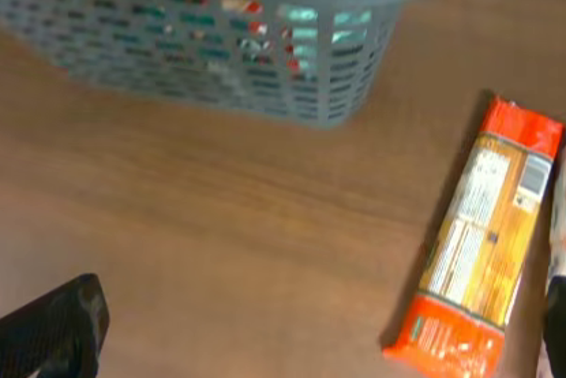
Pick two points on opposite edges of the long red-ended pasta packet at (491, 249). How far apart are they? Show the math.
True span ~ 8.6 cm
Edge pixels: (440, 227), (523, 263)
Apparent span = sqrt((523 - 440)**2 + (263 - 227)**2) = 90 px
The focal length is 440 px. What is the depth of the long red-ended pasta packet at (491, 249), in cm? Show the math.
Distance from the camera = focal length * true span / apparent span = 440 * 8.6 / 90 = 42.0 cm
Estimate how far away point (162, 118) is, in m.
0.51
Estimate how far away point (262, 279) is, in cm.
44.4
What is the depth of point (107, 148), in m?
0.50
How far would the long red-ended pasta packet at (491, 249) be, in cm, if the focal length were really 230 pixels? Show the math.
Distance from the camera = focal length * true span / apparent span = 230 * 8.6 / 90 = 22.0 cm
